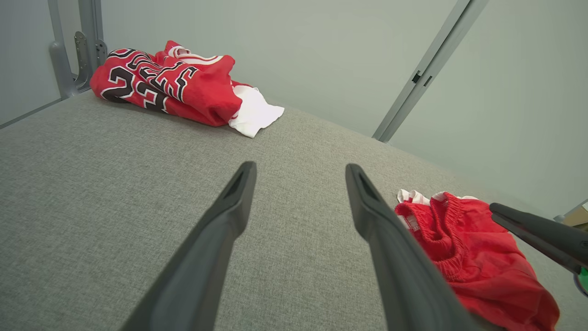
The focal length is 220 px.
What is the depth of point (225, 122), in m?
0.295
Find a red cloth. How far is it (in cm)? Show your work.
Position in the image: (172, 86)
Edges: (105, 62), (234, 93)
Apparent size = sqrt((234 - 105)**2 + (93 - 62)**2) = 133 px
Real size ~ 16.3 cm
Depth = focal length * real size / apparent size = 220 * 16.3 / 133 = 27.0 cm
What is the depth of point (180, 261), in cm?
6.2
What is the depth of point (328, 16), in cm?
55.7
